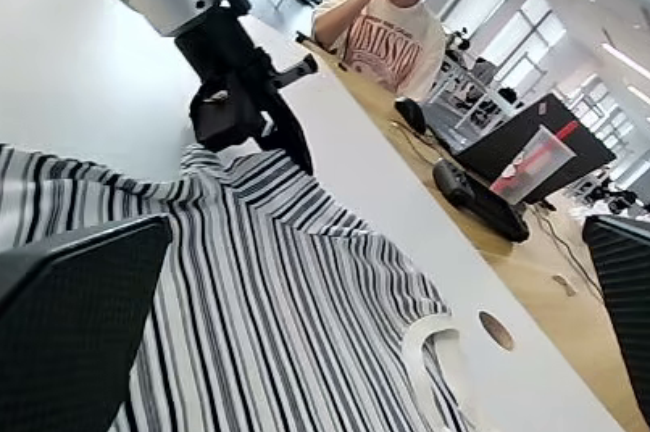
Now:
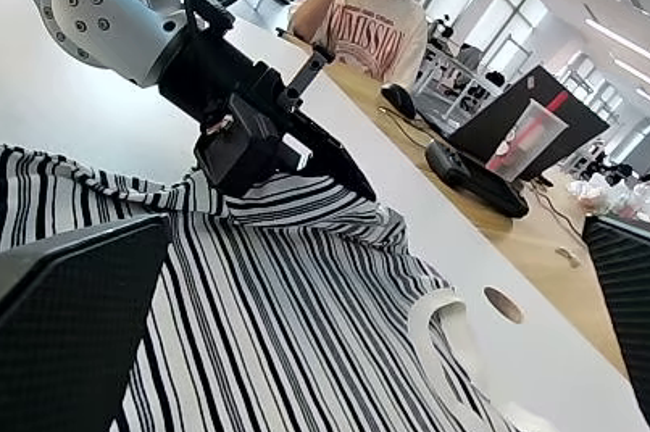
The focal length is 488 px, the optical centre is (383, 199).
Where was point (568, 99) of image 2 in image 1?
[577, 128]
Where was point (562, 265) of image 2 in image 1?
[557, 292]
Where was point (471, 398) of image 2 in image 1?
[457, 424]
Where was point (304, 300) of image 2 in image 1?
[305, 314]
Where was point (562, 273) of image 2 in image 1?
[557, 301]
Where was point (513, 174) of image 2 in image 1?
[517, 198]
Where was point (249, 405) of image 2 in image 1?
[248, 416]
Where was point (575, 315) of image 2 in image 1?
[565, 344]
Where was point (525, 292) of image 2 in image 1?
[518, 318]
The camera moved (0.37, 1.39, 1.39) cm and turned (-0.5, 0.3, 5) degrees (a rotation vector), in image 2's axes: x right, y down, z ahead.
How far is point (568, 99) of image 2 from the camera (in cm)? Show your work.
Same point in image 1: (577, 128)
Lens distortion: small
With the camera's turn undone = (577, 128) rotated by (0.5, -0.3, -5) degrees = (567, 107)
Shift in y = 107 - 99 = 8 px, too small to triangulate
Estimated depth ~ 95.3 cm
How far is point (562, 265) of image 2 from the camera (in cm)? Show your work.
Same point in image 1: (557, 292)
Lens distortion: small
With the camera's turn undone = (557, 292) rotated by (0.5, -0.3, -5) degrees = (561, 272)
Shift in y = 272 - 265 = 7 px, too small to triangulate
Estimated depth ~ 74.4 cm
